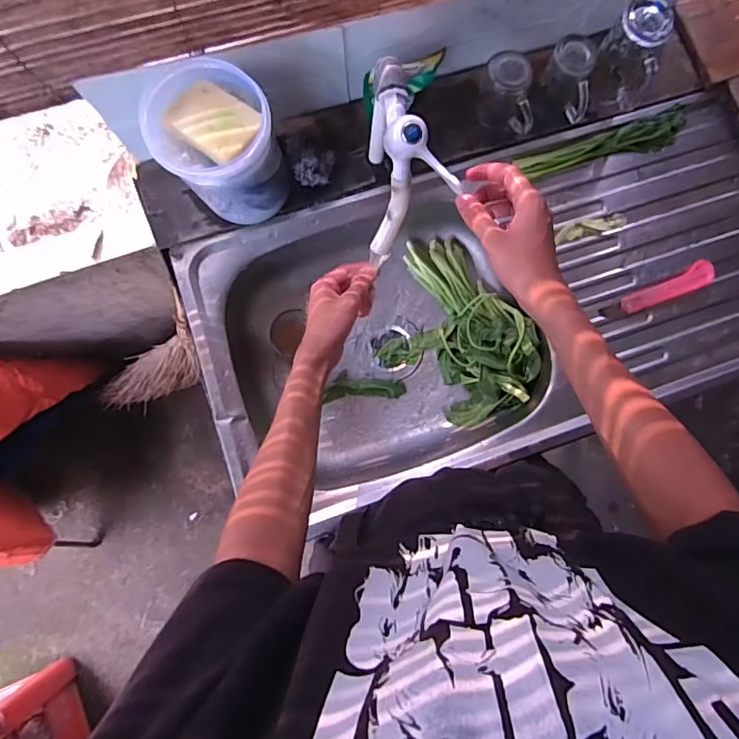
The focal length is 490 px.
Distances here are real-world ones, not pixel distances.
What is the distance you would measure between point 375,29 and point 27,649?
1.822 meters

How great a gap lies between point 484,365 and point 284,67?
495mm

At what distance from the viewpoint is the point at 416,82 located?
0.648 meters

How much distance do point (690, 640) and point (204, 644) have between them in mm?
305

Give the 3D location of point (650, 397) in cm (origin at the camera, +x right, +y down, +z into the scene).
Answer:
(22.9, 2.1, 37.6)

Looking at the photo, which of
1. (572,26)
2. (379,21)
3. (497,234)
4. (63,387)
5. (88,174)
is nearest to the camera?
(497,234)

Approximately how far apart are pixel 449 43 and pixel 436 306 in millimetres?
374

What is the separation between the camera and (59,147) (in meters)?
1.759

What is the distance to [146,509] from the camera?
157.3cm

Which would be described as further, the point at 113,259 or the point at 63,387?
the point at 63,387

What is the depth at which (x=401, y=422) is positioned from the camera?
2.594ft

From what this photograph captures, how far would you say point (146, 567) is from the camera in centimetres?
157.8

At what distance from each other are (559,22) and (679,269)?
1.287 feet

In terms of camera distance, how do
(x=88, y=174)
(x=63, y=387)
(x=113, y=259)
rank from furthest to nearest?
(x=88, y=174)
(x=63, y=387)
(x=113, y=259)

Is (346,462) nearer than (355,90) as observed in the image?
No

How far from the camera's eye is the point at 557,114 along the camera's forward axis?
66.9 cm

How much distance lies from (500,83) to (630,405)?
470 millimetres

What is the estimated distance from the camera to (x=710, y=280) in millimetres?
645

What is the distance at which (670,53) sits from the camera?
0.690m

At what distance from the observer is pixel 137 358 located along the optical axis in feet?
4.409

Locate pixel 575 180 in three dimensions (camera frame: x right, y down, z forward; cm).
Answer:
(31.1, -28.3, 68.5)

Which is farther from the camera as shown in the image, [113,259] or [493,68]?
[113,259]

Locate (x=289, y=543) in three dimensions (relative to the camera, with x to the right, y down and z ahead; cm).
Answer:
(-6.6, 15.2, 46.5)
